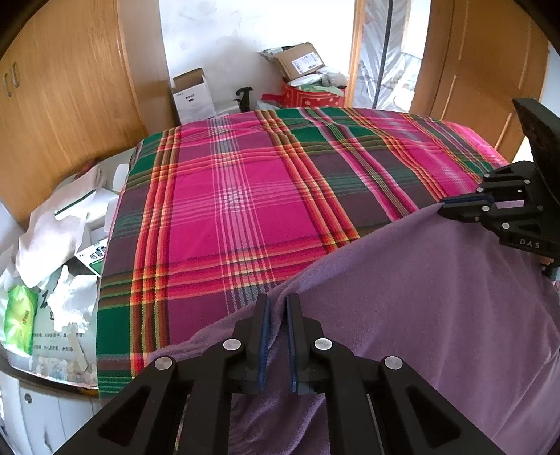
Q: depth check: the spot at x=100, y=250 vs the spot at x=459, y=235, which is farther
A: the spot at x=100, y=250
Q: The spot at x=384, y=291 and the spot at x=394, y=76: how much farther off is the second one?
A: approximately 119.9 cm
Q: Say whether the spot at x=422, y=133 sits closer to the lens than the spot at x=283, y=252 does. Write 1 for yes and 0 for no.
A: 0
